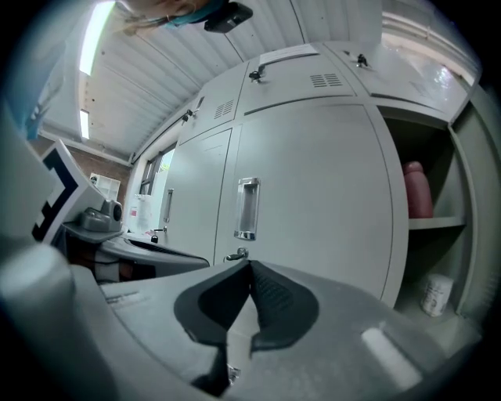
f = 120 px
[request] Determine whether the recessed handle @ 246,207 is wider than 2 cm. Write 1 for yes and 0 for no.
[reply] 1
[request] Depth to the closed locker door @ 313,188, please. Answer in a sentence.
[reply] Seen from the camera, the closed locker door @ 313,188 lies at a depth of 16.2 cm.
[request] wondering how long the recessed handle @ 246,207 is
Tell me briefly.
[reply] Physically, the recessed handle @ 246,207 is about 10.8 cm in length.
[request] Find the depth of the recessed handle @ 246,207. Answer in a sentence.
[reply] The distance from the camera to the recessed handle @ 246,207 comes out to 20.4 cm.
